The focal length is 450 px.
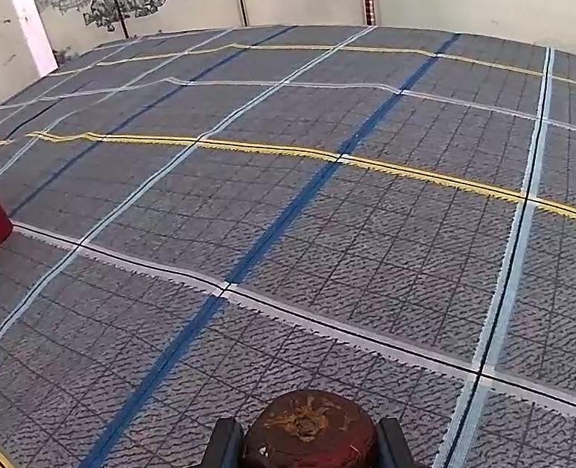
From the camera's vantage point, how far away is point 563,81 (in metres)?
0.328

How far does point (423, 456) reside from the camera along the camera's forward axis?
11.6cm

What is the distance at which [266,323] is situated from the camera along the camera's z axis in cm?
16.5

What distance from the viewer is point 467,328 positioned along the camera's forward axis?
0.148 m

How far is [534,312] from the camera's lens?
148 mm

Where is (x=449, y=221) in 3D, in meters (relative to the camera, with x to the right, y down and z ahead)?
(0.073, -0.007, 0.196)

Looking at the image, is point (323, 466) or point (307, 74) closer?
point (323, 466)

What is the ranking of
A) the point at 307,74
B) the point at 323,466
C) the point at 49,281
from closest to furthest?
1. the point at 323,466
2. the point at 49,281
3. the point at 307,74

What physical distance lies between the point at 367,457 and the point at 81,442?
0.102 metres

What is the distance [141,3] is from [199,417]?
148.0cm

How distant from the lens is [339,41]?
0.458m

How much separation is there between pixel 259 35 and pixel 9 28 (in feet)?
5.326

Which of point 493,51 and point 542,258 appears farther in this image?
point 493,51

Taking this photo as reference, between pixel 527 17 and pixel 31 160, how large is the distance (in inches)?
30.10

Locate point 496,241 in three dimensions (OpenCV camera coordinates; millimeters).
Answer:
(90, 1, 181)

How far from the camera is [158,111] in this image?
36.7 cm

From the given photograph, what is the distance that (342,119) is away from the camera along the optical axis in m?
0.291

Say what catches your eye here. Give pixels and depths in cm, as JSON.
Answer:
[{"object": "checked tablecloth", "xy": [456, 258], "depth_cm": 17.6}]
